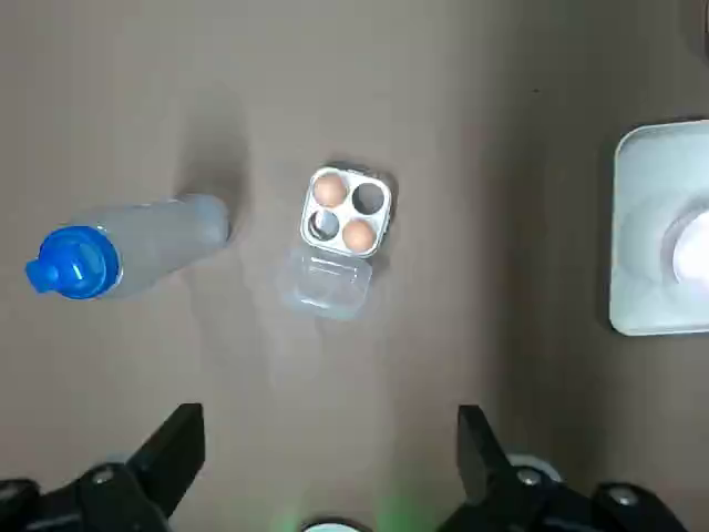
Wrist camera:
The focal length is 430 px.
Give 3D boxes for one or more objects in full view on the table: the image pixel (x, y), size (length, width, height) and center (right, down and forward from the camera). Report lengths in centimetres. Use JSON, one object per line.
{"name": "small egg carton", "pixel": [368, 198], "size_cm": [10.9, 10.9, 2.9], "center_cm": [-1.0, -7.1, 56.0]}

